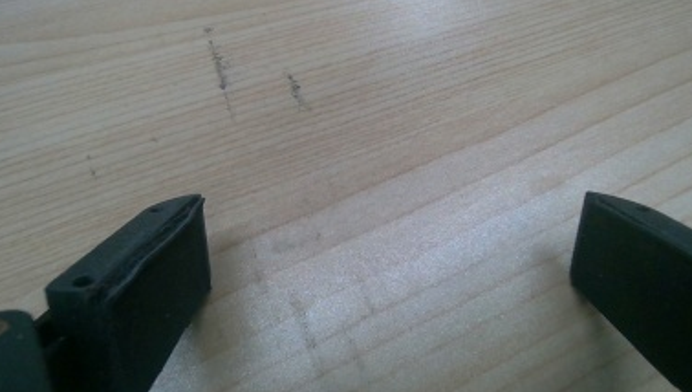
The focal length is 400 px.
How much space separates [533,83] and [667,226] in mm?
70

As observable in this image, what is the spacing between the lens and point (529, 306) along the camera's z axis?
0.313ft

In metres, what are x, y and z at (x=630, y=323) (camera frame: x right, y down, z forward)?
(0.053, 0.024, 0.074)

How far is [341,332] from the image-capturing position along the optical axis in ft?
0.305

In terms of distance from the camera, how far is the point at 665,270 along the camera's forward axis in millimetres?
65

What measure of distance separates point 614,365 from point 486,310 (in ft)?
0.098

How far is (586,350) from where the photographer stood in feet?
0.300

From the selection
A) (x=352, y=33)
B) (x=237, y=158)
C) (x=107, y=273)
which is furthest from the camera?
(x=352, y=33)

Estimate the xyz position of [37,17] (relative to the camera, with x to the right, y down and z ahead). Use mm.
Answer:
(-110, -64, 139)

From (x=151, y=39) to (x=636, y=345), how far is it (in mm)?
157

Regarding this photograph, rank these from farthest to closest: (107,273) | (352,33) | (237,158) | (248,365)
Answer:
(352,33), (237,158), (248,365), (107,273)

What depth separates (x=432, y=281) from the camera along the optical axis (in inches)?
3.86

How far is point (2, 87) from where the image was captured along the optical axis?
0.126 m

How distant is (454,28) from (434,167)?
0.057 metres

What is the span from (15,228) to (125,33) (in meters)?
0.072

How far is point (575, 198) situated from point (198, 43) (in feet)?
0.415

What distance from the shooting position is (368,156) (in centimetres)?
11.3

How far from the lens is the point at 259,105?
0.397 ft

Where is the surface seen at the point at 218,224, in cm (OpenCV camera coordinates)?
(-3.4, 0.7, 10.5)

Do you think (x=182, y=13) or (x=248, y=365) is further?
(x=182, y=13)

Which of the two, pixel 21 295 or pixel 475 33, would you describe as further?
pixel 475 33

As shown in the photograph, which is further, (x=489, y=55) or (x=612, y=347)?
(x=489, y=55)

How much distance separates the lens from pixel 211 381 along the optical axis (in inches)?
3.50
